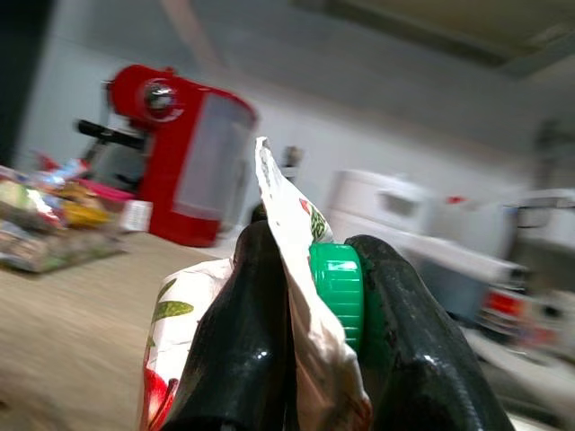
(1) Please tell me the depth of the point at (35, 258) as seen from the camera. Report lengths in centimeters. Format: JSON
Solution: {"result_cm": 28.5}
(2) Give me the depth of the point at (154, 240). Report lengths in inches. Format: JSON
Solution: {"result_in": 22.3}
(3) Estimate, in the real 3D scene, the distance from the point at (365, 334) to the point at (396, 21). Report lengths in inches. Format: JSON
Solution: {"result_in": 34.9}
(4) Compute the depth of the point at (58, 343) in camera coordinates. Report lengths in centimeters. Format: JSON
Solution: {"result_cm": 24.4}
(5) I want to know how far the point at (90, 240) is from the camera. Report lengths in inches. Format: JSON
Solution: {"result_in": 14.5}
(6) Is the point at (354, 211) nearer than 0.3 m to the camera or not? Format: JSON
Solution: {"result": false}
